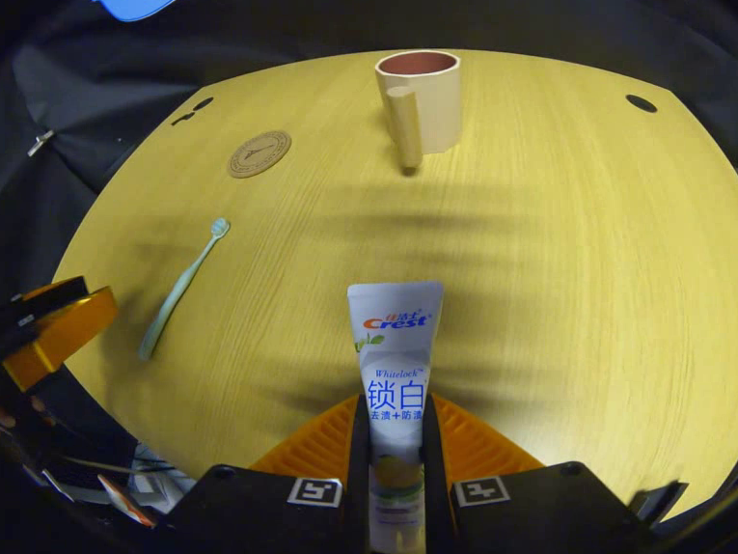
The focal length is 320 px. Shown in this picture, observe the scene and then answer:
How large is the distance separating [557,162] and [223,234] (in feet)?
1.152

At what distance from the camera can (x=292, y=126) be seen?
369 millimetres

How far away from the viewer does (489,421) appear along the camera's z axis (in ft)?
0.564

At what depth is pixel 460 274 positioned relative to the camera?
8.76 inches

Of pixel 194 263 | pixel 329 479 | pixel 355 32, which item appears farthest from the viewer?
pixel 355 32

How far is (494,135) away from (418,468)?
332 mm

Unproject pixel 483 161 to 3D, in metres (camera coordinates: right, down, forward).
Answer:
(0.109, -0.125, 0.265)

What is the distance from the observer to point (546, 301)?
0.196m

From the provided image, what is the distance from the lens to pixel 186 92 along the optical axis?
0.614 m

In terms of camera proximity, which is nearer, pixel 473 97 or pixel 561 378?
pixel 561 378

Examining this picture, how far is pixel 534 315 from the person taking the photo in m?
0.195

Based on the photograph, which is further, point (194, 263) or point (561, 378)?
point (194, 263)

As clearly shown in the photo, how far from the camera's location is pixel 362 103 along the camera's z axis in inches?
14.08

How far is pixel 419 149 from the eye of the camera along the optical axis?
23.7cm

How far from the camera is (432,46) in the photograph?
0.406 meters

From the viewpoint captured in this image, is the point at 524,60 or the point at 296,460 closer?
the point at 296,460

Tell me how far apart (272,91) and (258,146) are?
0.208 metres

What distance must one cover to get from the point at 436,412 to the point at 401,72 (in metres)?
0.319

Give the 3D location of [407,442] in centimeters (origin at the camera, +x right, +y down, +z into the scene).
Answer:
(1.5, 8.0, 11.4)

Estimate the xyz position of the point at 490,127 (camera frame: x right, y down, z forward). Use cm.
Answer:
(13.1, -18.4, 28.4)

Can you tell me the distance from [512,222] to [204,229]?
31.9 cm

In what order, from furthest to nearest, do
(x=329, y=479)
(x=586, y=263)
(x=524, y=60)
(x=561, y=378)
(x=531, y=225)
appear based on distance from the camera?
(x=524, y=60)
(x=531, y=225)
(x=586, y=263)
(x=561, y=378)
(x=329, y=479)

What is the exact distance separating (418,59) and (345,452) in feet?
1.149
